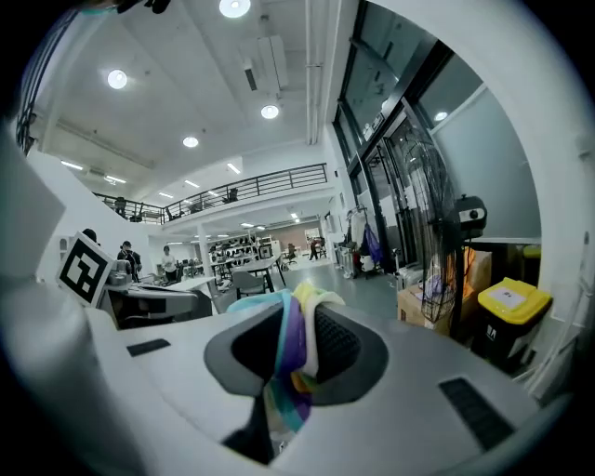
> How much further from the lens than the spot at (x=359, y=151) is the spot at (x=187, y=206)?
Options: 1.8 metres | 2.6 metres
2.6 metres
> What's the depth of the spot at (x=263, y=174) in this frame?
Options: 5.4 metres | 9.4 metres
5.4 metres
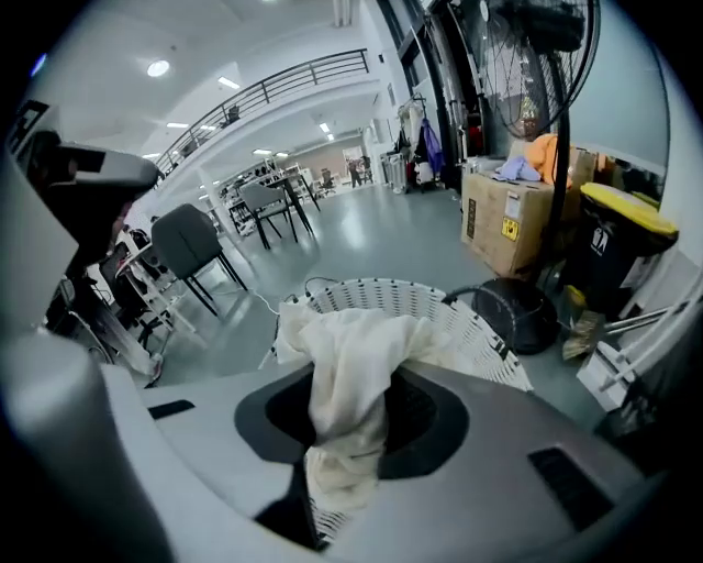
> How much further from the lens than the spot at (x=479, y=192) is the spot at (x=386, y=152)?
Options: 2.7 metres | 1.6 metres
2.7 metres
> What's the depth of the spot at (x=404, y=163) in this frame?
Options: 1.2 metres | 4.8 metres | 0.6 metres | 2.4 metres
2.4 metres
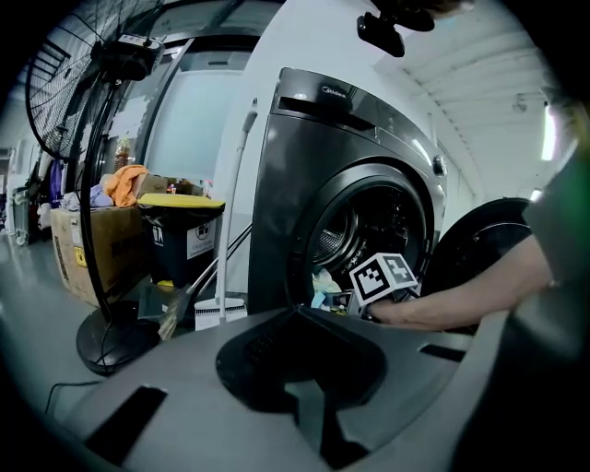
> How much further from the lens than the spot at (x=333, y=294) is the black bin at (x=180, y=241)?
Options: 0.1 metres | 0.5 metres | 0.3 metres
0.3 metres
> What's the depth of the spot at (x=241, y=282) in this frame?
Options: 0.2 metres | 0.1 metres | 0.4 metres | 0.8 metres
0.8 metres
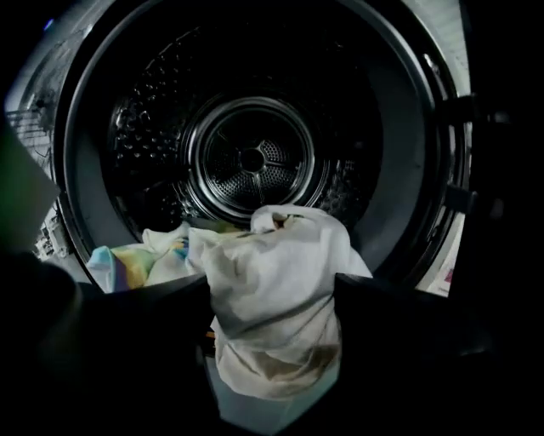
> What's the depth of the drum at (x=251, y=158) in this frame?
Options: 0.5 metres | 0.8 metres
0.5 metres
